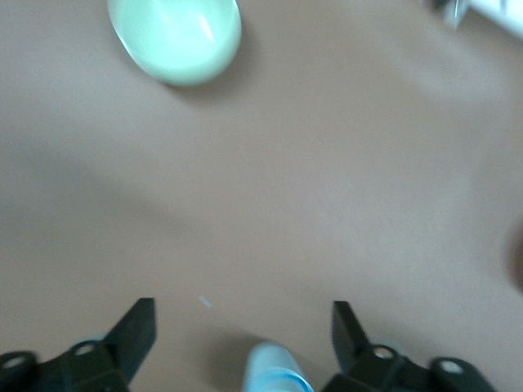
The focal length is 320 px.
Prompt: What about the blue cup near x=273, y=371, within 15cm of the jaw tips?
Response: no

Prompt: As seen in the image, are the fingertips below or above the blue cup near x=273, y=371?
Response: above

